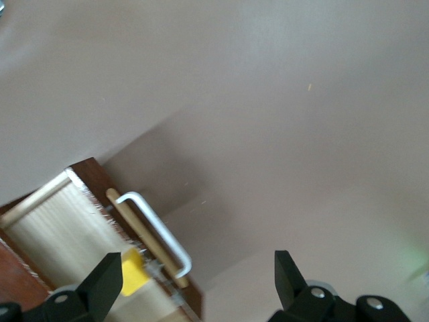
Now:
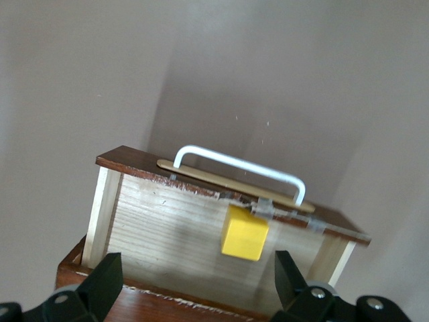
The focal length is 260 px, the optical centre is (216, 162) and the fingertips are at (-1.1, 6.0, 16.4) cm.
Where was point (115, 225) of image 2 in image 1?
[45, 204]
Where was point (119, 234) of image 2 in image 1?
[42, 213]
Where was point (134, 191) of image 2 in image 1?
[77, 192]
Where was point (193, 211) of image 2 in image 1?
[107, 233]
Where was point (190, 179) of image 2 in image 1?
[120, 218]
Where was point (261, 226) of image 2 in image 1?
[143, 277]
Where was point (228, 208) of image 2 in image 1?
[131, 250]
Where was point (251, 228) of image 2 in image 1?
[136, 274]
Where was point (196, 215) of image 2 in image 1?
[108, 237]
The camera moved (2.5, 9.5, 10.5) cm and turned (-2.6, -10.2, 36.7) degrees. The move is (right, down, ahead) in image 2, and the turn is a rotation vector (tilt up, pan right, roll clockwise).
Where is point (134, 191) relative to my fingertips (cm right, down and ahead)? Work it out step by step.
In image 1: (77, 192)
Lens distortion: small
Without the rotation = (77, 192) rotated by (2.6, 10.2, -36.7) degrees = (168, 237)
Disparity in y = 237 − 191 = 46 px
Pixels from centre = 237 − 162 = 75 px
Depth = (focal length × move down − pixels from centre × move ahead) / disparity = (260 × 9.5 − 75 × 10.5) / 46 = (2470 − 787.5) / 46 = 1682.5 / 46 = 36.6 cm
Right of the camera = (x − centre x) × depth / focal length = (134 − 216) × 36.6 / 260 = -11.5 cm
Down from the camera = (y − centre y) × depth / focal length = (191 − 162) × 36.6 / 260 = 4.1 cm
From the fingertips = (right, down, depth) − fingertips = (-11.5, 4.1, 36.6) − (-1.1, 6.0, 16.4) = (-10.4, -1.9, 20.2) cm
Between the fingers? no
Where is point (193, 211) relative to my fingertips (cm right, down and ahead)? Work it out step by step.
In image 1: (107, 233)
Lens distortion: small
Without the rotation = (107, 233) rotated by (2.6, 10.2, -36.7) degrees = (212, 253)
Disparity in y = 253 − 211 = 42 px
Pixels from centre = 253 − 162 = 91 px
Depth = (focal length × move down − pixels from centre × move ahead) / disparity = (260 × 9.5 − 91 × 10.5) / 42 = (2470 − 955.5) / 42 = 1514.5 / 42 = 36.1 cm
Right of the camera = (x − centre x) × depth / focal length = (193 − 216) × 36.1 / 260 = -3.2 cm
Down from the camera = (y − centre y) × depth / focal length = (211 − 162) × 36.1 / 260 = 6.8 cm
From the fingertips = (right, down, depth) − fingertips = (-3.2, 6.8, 36.1) − (-1.1, 6.0, 16.4) = (-2.1, 0.8, 19.7) cm
Between the fingers? no
